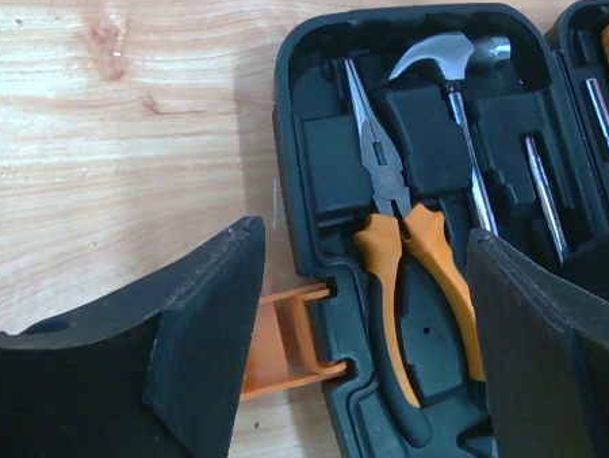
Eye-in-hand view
The approach-axis offset between the TCP and the orange-handled pliers is 1.4 inches.
To grasp the orange latch, the jaws have to slide left.
The left-right offset of the case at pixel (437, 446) with respect to the end effector is 1.2 inches to the right.
